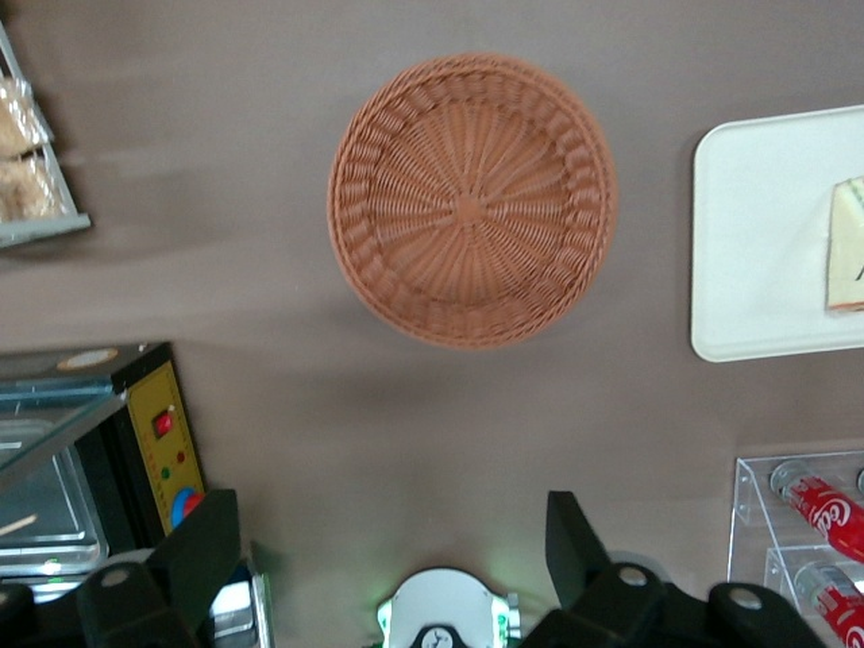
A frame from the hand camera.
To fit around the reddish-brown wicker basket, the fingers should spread 0.288 metres.
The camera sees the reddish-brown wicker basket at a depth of 0.566 metres.
